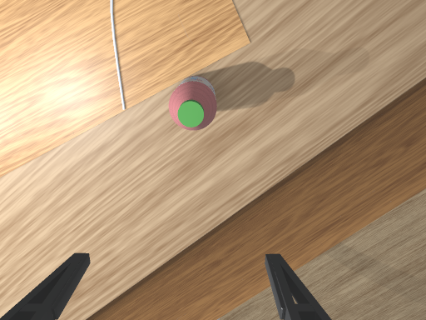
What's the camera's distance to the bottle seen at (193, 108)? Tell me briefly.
Looks like 13.2 inches.
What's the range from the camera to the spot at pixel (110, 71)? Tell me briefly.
Roughly 18.5 inches from the viewpoint.
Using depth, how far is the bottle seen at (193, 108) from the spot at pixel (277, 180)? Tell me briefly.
Best guess: 10.6 inches.
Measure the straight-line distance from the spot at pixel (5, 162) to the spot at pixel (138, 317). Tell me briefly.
About 16.7 inches.
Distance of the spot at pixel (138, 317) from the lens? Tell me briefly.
Roughly 26.0 inches.
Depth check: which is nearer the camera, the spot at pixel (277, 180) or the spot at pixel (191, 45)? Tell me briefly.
the spot at pixel (191, 45)
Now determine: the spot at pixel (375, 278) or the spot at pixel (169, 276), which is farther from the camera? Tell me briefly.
Looks like the spot at pixel (375, 278).
